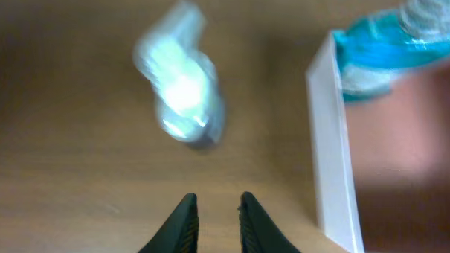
Q: From the tips of the fingers, how far is it to the blue bottle @ (398, 39)?
A: 17.2 centimeters
